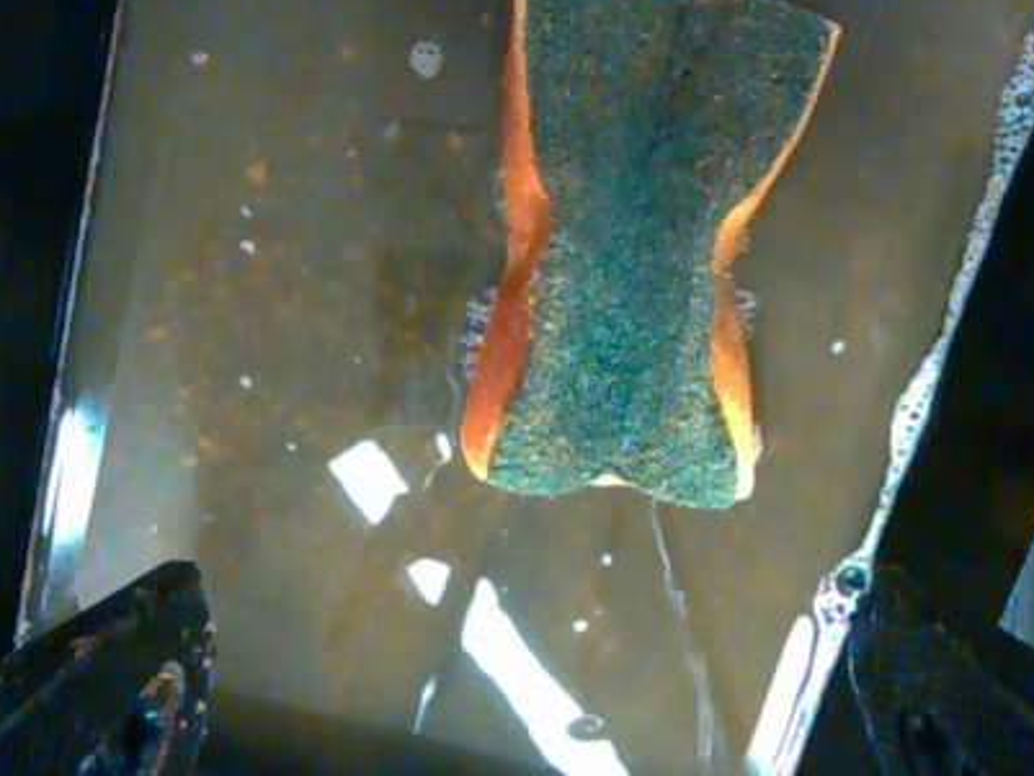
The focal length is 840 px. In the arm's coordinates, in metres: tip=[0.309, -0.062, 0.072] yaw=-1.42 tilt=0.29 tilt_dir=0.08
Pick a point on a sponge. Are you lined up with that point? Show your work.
Sponge: at (663, 65)
Going straight down, the gripper lands at: (521, 459)
Gap right in the picture ≈ 0.022 m
Gap up in the picture ≈ 0.066 m
Picture right, in the arm's axes = (cos(yaw), sin(yaw)) = (cos(-1.42), sin(-1.42)) = (0.150, -0.989)
Picture up, in the arm's axes = (-sin(yaw), cos(yaw)) = (0.989, 0.150)
Move = gap right · picture right + gap up · picture up = 0.022 · (0.150, -0.989) + 0.066 · (0.989, 0.150) = (0.069, -0.012) m
Goal = tip + move = (0.309, -0.062) + (0.069, -0.012) = (0.378, -0.074) m
Distance to move = √(0.069² + (-0.012)²) = 0.070 m
Lined up (within 0.02 m)? 0.070 ≥ 0.02, so no
